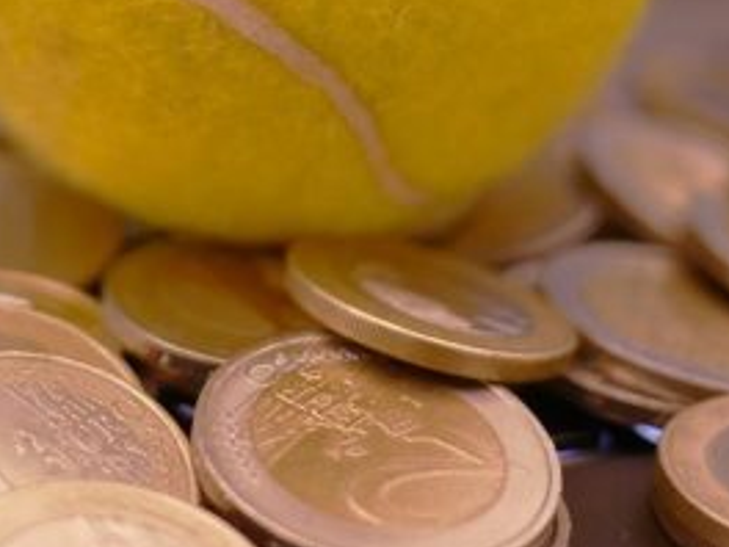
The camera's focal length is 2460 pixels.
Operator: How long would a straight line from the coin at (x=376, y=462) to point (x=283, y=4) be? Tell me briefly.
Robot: About 3.6 centimeters, straight-line.
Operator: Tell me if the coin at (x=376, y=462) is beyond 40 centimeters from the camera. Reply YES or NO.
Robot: NO
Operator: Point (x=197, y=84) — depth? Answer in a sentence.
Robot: It's 19.6 centimeters away.
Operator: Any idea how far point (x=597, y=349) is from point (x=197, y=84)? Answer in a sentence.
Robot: It comes to 3.8 centimeters.
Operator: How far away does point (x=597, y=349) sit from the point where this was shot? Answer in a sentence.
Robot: It's about 19.7 centimeters away.
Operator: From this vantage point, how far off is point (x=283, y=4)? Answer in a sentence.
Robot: It's 19.2 centimeters away.
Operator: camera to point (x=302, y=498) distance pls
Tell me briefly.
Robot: Estimated at 17.6 centimeters.
